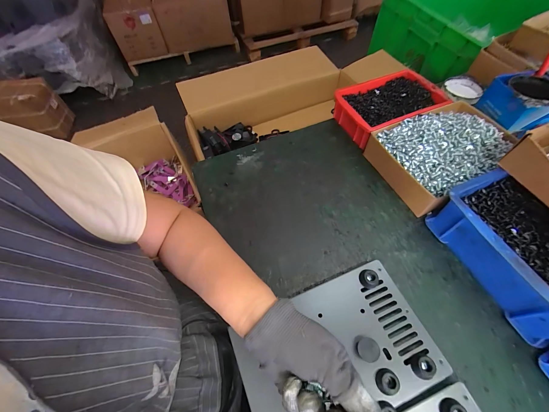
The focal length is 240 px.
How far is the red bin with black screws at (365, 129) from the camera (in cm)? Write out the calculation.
Edge pixels: (340, 125), (426, 79)
Physical size ≈ 20.3 cm
Size in the image = √((426 - 340)² + (125 - 79)²) = 98 px
Depth = focal length × physical size / size in the image = 240 × 20.3 / 98 = 49.7 cm
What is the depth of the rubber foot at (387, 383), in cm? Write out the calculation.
Edge pixels: (387, 368), (387, 395)
Physical size ≈ 3.0 cm
Size in the image = 395 - 368 = 27 px
Depth = focal length × physical size / size in the image = 240 × 3.0 / 27 = 26.7 cm
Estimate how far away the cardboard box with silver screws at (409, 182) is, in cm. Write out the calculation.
Edge pixels: (389, 185), (480, 111)
Physical size ≈ 21.1 cm
Size in the image = √((480 - 389)² + (185 - 111)²) = 117 px
Depth = focal length × physical size / size in the image = 240 × 21.1 / 117 = 43.3 cm
